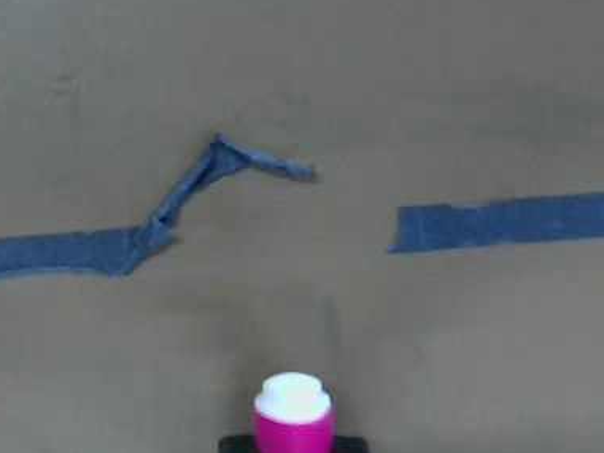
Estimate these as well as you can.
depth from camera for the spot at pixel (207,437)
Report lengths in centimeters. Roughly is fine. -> 16 centimeters
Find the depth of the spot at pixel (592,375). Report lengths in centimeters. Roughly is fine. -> 17 centimeters
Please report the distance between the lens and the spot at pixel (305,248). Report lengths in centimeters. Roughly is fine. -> 16 centimeters
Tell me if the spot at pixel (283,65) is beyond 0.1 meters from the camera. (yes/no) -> yes
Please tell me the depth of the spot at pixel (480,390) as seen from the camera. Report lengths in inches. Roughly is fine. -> 7 inches
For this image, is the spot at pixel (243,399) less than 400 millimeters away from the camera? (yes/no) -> yes
